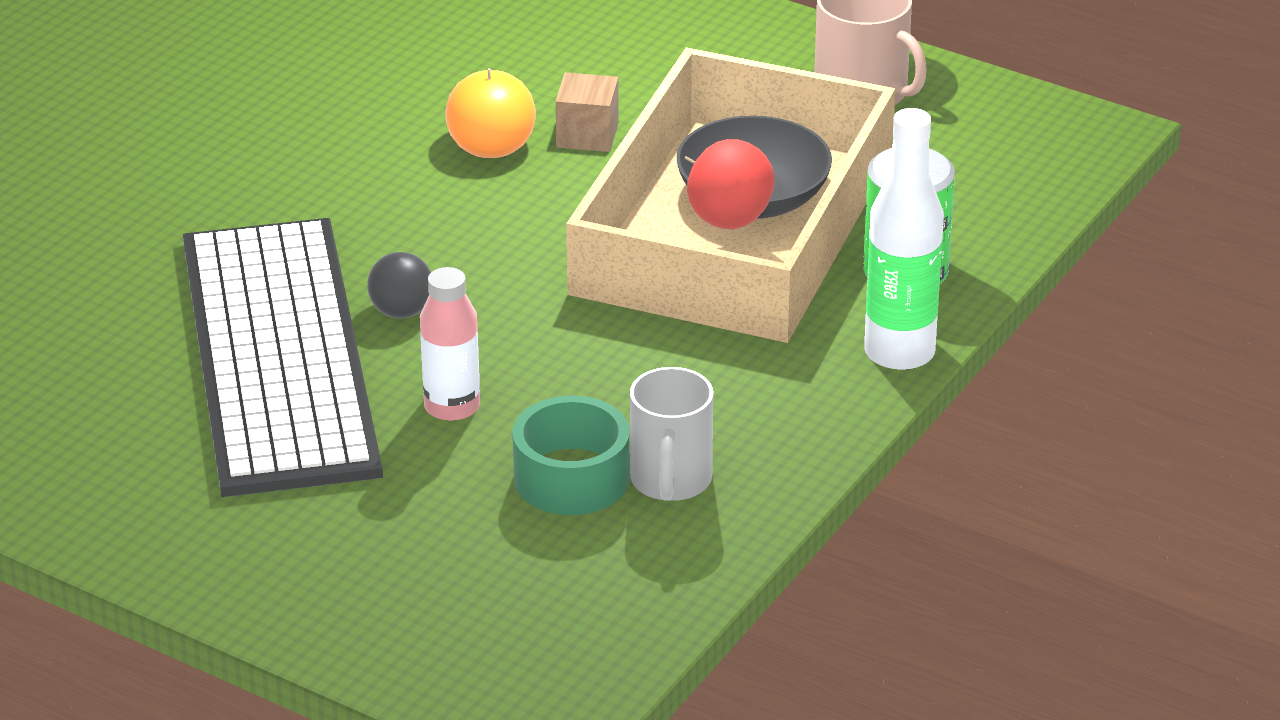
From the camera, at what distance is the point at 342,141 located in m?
3.169

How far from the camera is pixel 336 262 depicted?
2.993 metres

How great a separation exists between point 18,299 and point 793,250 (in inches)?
26.35

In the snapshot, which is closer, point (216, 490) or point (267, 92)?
point (216, 490)

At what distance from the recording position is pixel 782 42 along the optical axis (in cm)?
330.5

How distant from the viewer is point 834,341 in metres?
2.924

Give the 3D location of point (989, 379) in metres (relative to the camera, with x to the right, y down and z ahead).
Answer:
(0.442, 0.025, 4.367)

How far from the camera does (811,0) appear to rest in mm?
5103

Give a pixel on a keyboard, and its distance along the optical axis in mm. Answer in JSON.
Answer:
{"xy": [279, 358], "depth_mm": 2883}

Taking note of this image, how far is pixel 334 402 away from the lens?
2.835 m

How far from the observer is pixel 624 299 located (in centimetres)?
295.8

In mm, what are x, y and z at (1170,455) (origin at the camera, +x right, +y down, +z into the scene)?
(652, 117, 4244)

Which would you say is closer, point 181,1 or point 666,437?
point 666,437

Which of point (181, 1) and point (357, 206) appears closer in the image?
point (357, 206)

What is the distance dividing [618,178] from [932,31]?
82.27 inches

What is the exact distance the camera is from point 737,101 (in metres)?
3.160

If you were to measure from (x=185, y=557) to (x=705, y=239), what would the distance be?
23.39 inches

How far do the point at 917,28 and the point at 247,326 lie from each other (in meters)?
2.296
